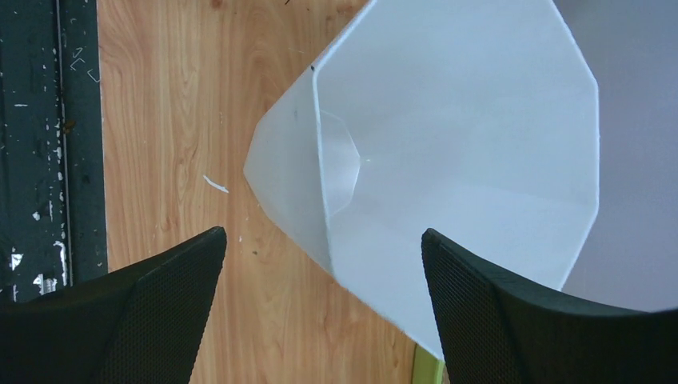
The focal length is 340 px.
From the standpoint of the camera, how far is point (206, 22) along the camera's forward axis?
38.6 cm

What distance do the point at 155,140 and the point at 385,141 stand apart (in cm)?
26.0

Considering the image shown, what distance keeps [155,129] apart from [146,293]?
0.33 m

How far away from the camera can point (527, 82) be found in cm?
25.1

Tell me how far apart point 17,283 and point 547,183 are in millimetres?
479

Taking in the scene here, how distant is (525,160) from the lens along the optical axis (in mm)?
277

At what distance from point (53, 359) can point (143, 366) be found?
30mm

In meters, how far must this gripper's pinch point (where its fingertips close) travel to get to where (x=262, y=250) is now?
0.30

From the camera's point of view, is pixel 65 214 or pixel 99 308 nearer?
pixel 99 308

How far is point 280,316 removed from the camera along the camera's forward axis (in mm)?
441

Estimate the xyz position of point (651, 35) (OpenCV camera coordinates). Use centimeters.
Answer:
(46.5, -22.8, 50.4)

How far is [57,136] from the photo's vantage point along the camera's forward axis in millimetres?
333

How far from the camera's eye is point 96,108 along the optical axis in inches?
13.64

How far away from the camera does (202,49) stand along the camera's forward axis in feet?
1.26

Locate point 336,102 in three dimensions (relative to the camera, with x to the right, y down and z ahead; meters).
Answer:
(0.000, -0.107, 0.419)

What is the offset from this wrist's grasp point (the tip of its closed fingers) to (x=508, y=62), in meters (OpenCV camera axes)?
(0.131, -0.112, 0.100)

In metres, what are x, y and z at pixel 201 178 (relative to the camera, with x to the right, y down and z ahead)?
(-0.154, -0.014, 0.392)

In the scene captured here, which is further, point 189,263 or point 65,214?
point 65,214

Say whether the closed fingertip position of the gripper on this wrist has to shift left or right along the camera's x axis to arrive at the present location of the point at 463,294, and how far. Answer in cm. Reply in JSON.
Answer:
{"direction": "right", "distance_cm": 4.3}

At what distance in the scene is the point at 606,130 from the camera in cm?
55.7

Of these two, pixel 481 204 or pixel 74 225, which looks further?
pixel 74 225

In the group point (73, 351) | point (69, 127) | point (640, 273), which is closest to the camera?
point (73, 351)

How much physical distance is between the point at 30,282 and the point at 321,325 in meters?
0.32

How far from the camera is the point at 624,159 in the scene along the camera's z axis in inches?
21.12

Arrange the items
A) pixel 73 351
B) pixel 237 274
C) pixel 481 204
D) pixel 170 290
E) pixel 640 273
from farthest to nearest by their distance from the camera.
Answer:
pixel 640 273 → pixel 237 274 → pixel 481 204 → pixel 170 290 → pixel 73 351

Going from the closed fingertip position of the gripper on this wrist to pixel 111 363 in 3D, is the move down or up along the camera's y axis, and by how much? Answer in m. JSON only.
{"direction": "down", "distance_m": 0.018}
